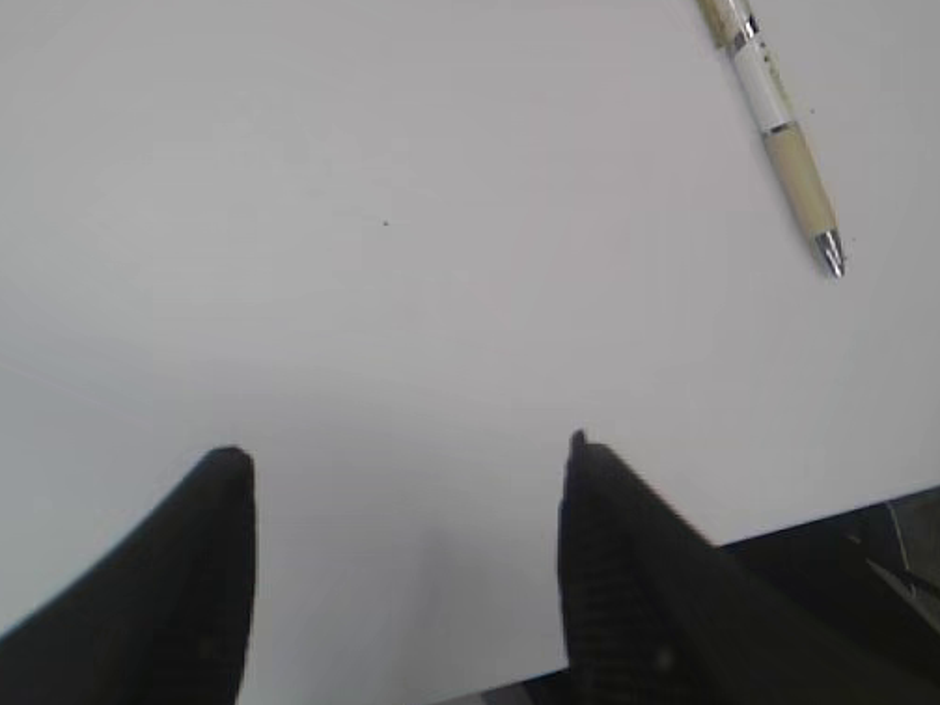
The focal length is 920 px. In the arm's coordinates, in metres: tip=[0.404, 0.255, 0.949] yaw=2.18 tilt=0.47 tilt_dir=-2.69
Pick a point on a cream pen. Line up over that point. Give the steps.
Cream pen: at (756, 66)
Spot straight below the gripper: (356, 418)
Error right in the picture ≈ 0.136 m
Error up in the picture ≈ 0.123 m
Picture right, in the arm's axes = (cos(yaw), sin(yaw)) = (cos(2.18), sin(2.18)) = (-0.572, 0.820)
Picture up, in the arm's axes = (-sin(yaw), cos(yaw)) = (-0.820, -0.572)
Move = error right × picture right + error up × picture up = 0.136 × (-0.572, 0.820) + 0.123 × (-0.820, -0.572) = (-0.179, 0.041) m
New position = tip + move = (0.404, 0.255) + (-0.179, 0.041) = (0.225, 0.296) m
Length of the move = √((-0.179)² + 0.041²) = 0.184 m
Already lined up (within 0.02 m)? 0.184 ≥ 0.02, so no
